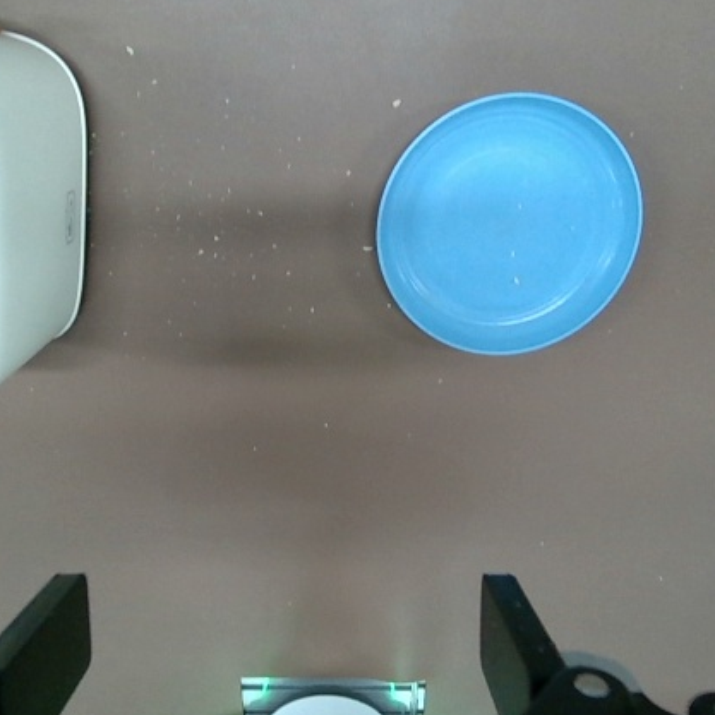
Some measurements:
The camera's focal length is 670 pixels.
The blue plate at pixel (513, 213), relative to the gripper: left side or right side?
right
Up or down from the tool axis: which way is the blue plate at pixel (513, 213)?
up
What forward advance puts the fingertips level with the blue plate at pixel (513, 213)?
0.36 m
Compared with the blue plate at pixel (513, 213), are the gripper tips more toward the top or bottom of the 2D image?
bottom
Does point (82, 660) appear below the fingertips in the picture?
yes
